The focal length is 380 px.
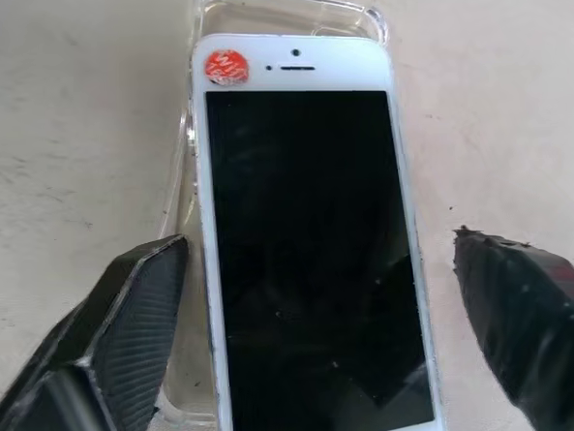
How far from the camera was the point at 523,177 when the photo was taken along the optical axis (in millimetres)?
138

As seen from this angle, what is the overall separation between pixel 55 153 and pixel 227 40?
0.177 feet

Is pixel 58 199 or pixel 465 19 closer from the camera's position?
pixel 58 199

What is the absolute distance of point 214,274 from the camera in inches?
3.28

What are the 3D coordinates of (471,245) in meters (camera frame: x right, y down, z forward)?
(0.046, 0.007, 0.094)

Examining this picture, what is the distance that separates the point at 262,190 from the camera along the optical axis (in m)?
0.09

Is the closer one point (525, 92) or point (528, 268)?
point (528, 268)

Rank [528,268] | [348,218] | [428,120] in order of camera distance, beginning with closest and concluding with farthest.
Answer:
[528,268]
[348,218]
[428,120]

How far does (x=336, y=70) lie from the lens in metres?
0.10

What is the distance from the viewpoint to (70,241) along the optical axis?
9.6 cm

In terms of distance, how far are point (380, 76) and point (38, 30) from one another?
0.09 m

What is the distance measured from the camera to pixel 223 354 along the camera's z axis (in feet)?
0.27

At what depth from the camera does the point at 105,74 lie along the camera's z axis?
10.4 cm

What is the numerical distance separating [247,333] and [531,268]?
0.190 feet

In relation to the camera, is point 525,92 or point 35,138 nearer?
point 35,138

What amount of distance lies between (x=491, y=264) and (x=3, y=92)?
126mm

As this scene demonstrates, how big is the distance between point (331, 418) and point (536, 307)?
1.99 inches

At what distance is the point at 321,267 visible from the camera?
92 mm

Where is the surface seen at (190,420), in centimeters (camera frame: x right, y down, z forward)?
(-2.4, 5.0, 9.3)

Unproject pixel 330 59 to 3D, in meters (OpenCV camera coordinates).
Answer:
(0.012, -0.042, 0.104)

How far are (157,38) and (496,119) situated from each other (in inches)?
4.70

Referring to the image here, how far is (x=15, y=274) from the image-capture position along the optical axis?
0.301 feet

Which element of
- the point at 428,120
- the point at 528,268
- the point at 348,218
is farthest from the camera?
the point at 428,120
